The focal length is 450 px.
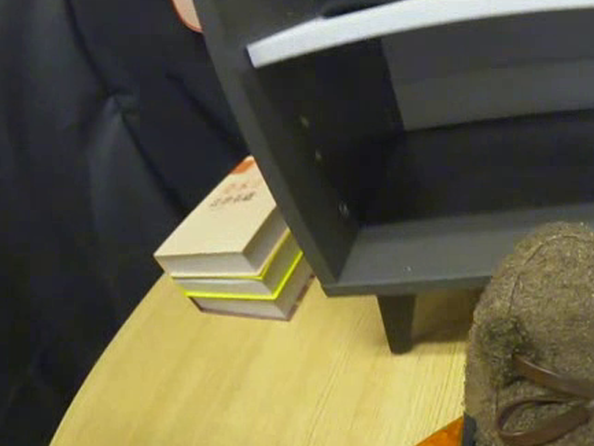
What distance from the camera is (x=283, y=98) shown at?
302mm

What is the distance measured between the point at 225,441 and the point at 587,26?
0.633 metres

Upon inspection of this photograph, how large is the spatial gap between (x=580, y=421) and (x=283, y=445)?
326 millimetres

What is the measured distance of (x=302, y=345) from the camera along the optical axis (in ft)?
1.522

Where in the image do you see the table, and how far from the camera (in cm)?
(250, 413), 40.8 cm

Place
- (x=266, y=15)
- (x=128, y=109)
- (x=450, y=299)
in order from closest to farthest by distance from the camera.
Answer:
(x=266, y=15) → (x=450, y=299) → (x=128, y=109)

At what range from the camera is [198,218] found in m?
0.588

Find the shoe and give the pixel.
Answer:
(583, 360)

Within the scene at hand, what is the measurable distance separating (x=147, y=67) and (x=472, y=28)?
2.272 feet

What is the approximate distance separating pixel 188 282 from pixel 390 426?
0.328 m

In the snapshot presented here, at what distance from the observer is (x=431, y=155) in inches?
18.33

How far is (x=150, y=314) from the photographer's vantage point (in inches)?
26.09

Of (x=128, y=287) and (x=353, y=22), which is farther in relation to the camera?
(x=128, y=287)

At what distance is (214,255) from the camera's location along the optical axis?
49.3 centimetres

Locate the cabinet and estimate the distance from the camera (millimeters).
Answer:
[238,0], 248 millimeters

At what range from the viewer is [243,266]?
0.481 meters

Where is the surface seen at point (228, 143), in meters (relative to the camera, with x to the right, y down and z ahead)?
(-0.149, -0.181, 0.912)

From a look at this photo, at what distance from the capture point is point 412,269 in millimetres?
316

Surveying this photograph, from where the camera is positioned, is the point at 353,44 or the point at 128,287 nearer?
the point at 353,44

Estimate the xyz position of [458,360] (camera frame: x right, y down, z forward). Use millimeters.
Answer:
(133, 137, 353)
